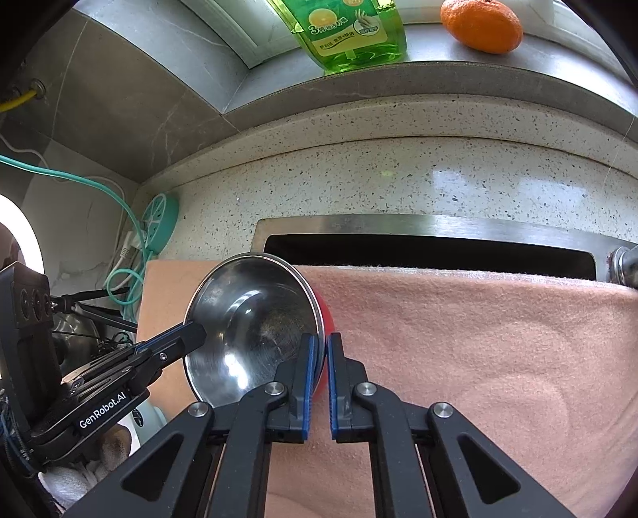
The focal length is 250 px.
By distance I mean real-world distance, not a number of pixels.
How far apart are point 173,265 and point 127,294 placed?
27.4cm

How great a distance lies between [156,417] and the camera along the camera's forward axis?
21.7 centimetres

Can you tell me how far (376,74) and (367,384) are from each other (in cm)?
23.2

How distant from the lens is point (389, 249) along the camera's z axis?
0.20 metres

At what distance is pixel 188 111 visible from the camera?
0.22m

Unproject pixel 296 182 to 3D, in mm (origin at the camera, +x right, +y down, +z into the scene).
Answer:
(-27, -107, 264)

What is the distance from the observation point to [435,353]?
13.6cm

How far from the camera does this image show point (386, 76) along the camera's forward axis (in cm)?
15.8

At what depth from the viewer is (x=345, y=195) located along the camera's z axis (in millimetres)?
232

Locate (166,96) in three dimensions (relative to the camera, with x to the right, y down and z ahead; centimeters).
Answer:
(-18.3, -21.4, 18.9)

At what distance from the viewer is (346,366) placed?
0.09m

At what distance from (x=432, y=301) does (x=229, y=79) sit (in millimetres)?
342

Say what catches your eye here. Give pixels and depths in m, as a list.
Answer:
- bowl (255,319): 0.170 m

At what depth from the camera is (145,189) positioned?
425mm

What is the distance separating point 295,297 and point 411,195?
0.14m

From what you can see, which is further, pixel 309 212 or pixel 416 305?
pixel 309 212

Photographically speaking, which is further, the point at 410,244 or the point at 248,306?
the point at 410,244
